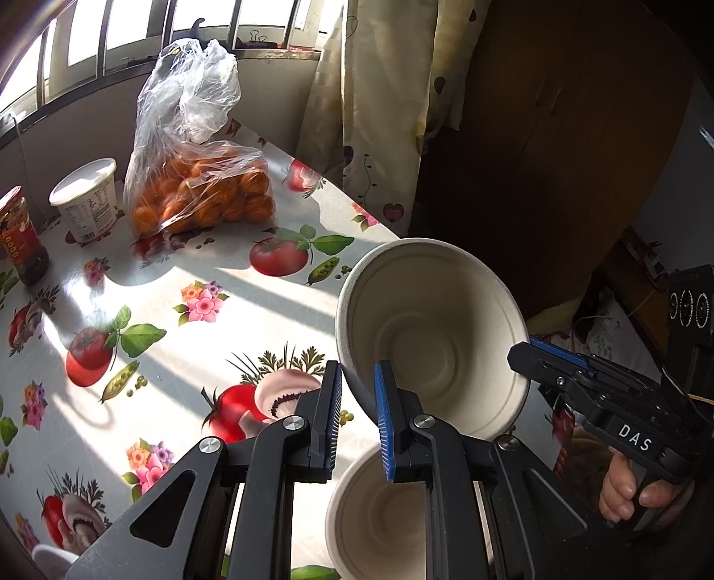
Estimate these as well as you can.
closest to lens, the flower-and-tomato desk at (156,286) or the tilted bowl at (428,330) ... The tilted bowl
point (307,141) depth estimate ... 608 mm
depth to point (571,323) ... 775 mm
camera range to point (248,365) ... 217 mm
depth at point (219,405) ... 189 mm
